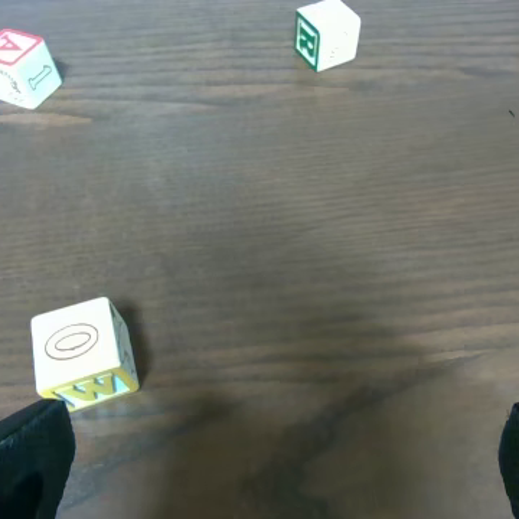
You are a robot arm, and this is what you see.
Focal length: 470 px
Question: teleop check: sideways distance from claw to the red-and-white block?
Answer: Probably 6 inches left.

Question: From the tips of the fingers, how far forward along the approach axis is the red-and-white block?
Answer: Something like 8 inches.

Question: Along the hand's up/down axis, how far is the red-and-white block from the gripper's pointing line?
Answer: Jog 2 inches up.

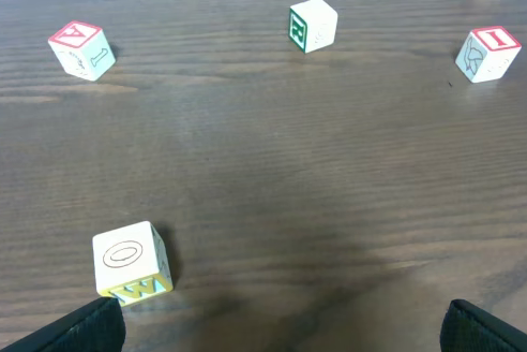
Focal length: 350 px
Question: teleop check: sideways distance from claw to the red-and-white block at 78,43?
Answer: Probably 6 inches left.

Question: From the tips of the fingers, how far forward along the approach axis is the red-and-white block at 78,43?
Answer: Something like 8 inches.

Question: Along the hand's up/down axis, how far is the red-and-white block at 78,43 from the gripper's pointing line?
Answer: Jog 2 inches up.

